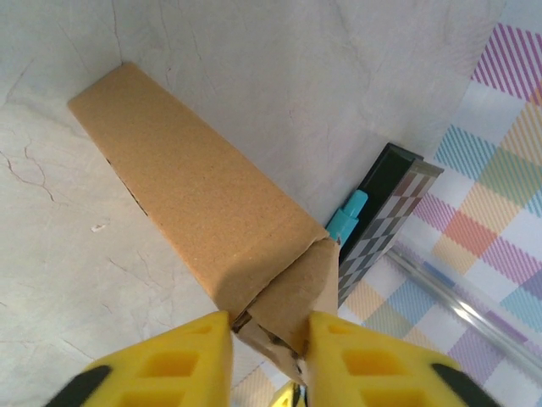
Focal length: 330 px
What three-part shift, in the hand's frame, reaches the paper box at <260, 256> (millimetres)?
-> Left: 2 millimeters, up: 17 millimeters and forward: 12 millimeters
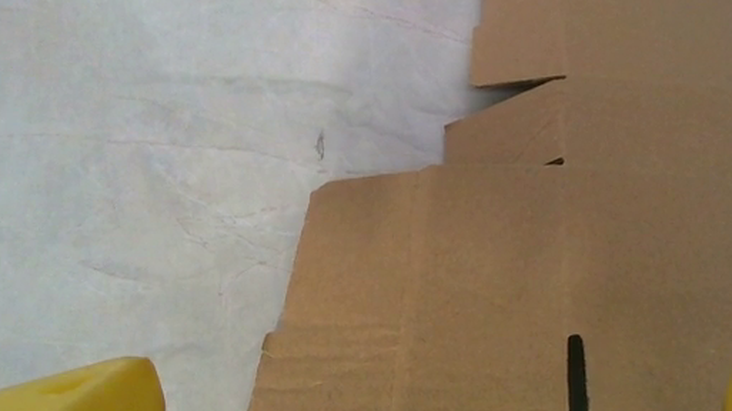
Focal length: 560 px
What three-part shift, in the hand's frame, reaches the sheet at <233, 20>?
[a] right: 88 millimeters, up: 28 millimeters and forward: 177 millimeters
[b] right: 88 millimeters, down: 28 millimeters and forward: 177 millimeters
[c] left: 88 millimeters, up: 28 millimeters and forward: 177 millimeters
[d] left: 88 millimeters, down: 28 millimeters and forward: 177 millimeters
-> c
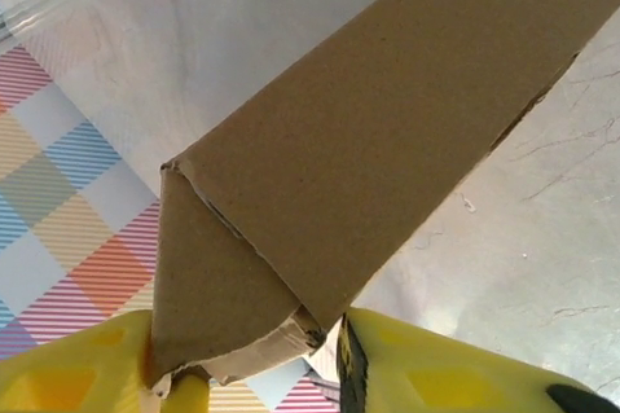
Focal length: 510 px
What three-part shift, in the hand's frame, reaches the box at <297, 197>?
[a] right: 8 millimeters, down: 24 millimeters and forward: 10 millimeters
[b] right: 8 millimeters, up: 24 millimeters and forward: 10 millimeters
-> b
